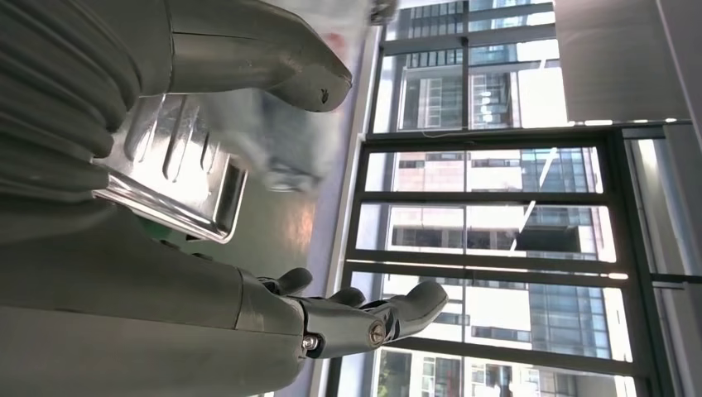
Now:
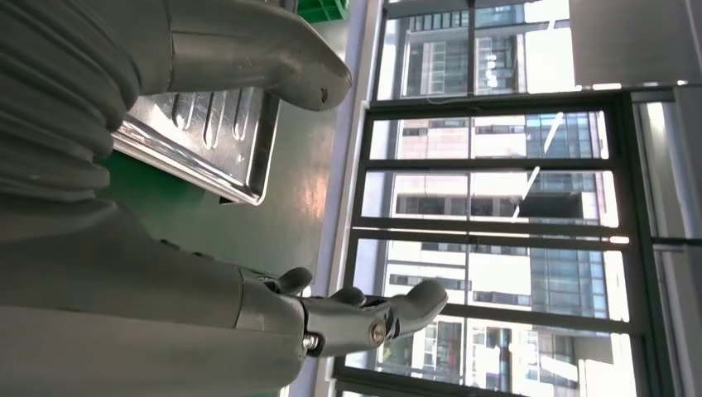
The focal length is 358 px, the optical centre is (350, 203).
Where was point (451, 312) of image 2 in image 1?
[448, 349]
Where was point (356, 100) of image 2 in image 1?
[352, 133]
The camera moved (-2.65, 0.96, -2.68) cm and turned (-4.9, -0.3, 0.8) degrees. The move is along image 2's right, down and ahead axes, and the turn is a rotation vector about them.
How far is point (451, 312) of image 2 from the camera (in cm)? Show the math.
Match in image 1: (448, 349)
Lens distortion: small
Corrected for the turn = (448, 349) rotated by (4.9, 0.3, -0.8) degrees = (449, 313)
Shift in x = 449 − 451 = -2 px, too small to triangulate
Depth by eye ≈ 312.5 cm
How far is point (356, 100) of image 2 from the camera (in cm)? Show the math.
Match in image 1: (352, 133)
Lens distortion: small
Corrected for the turn = (352, 133) rotated by (4.9, 0.3, -0.8) degrees = (353, 101)
Shift in x = 353 − 356 = -3 px, too small to triangulate
Depth by eye ≈ 370.7 cm
